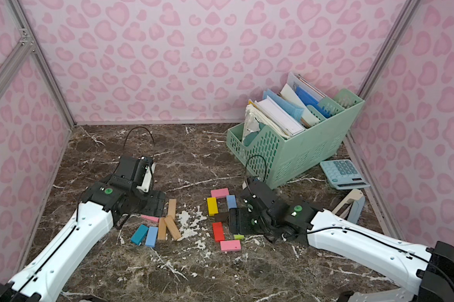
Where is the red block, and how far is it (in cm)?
(218, 228), 92.4 cm
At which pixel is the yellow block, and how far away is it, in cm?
(213, 209), 96.6 cm
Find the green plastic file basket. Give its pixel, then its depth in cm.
(279, 161), 87.6 cm
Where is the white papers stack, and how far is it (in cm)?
(260, 111), 89.7 cm
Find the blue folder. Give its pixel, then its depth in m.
(307, 97), 0.998 m
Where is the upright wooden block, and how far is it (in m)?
(172, 201), 0.986 m
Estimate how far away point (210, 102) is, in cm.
121.3
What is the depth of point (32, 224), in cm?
99.7
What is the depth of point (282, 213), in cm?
62.8
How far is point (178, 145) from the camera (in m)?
1.160
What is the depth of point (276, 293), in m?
0.809
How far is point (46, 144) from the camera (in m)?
1.104
